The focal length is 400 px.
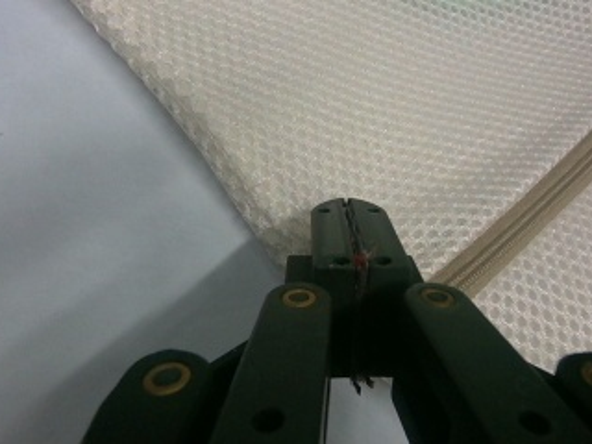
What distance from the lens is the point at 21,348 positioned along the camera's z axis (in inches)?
3.47

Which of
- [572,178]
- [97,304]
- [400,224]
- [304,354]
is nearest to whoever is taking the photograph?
[304,354]

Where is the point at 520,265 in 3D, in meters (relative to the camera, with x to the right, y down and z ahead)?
(0.070, 0.014, 0.123)

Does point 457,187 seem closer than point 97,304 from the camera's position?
No

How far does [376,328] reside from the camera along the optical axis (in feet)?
0.247

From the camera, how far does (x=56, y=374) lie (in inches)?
3.48

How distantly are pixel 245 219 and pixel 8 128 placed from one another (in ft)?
0.204

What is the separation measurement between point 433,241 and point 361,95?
0.173 feet

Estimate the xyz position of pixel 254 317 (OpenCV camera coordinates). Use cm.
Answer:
(-1.1, 2.4, 10.3)

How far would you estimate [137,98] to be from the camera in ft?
0.364

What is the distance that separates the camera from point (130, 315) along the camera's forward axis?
9.6cm

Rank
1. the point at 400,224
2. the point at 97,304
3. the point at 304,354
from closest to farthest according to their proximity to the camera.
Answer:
1. the point at 304,354
2. the point at 97,304
3. the point at 400,224

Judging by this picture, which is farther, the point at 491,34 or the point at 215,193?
the point at 491,34

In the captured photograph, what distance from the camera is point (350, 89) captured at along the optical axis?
127mm

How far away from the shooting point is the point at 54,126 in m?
0.103

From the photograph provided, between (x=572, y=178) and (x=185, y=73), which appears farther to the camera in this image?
(x=572, y=178)

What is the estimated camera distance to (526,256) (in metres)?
0.124

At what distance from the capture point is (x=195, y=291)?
10.1 cm

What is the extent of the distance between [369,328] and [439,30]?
12.1 cm

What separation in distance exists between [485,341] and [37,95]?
0.116 metres

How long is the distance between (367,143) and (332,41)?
1.45 inches

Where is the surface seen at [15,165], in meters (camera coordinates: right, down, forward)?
(-0.068, -0.014, 0.098)

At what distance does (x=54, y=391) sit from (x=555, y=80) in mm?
190
